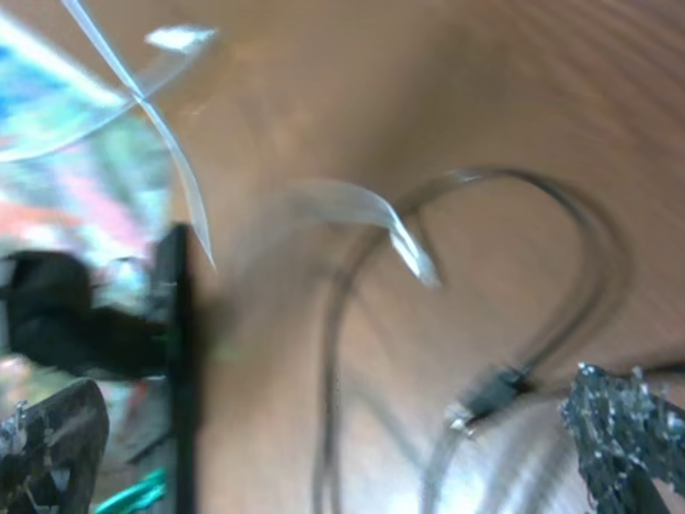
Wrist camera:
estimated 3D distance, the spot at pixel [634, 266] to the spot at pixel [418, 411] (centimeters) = 13.4
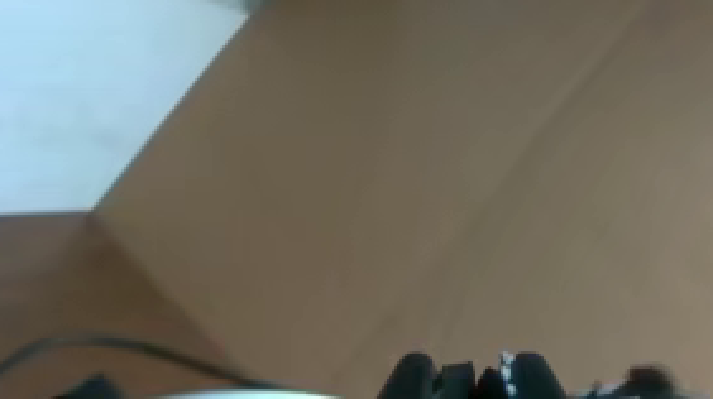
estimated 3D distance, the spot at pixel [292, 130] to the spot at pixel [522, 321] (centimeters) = 38.9
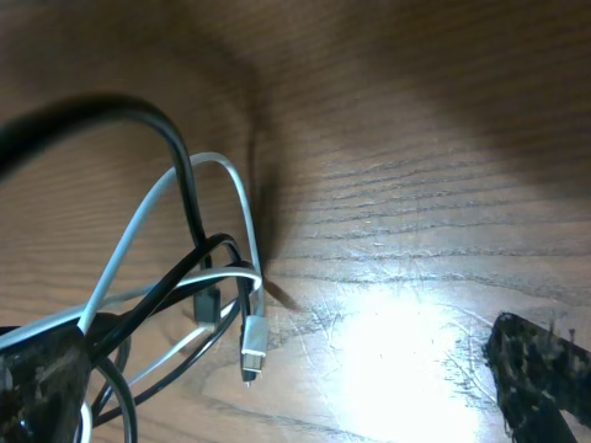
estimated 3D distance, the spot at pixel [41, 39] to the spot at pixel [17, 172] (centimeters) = 8.4
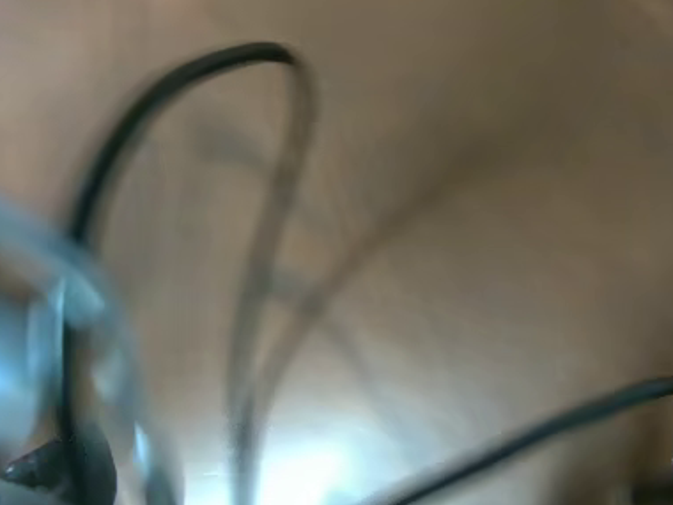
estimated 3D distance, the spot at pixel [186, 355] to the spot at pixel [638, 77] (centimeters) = 23.1
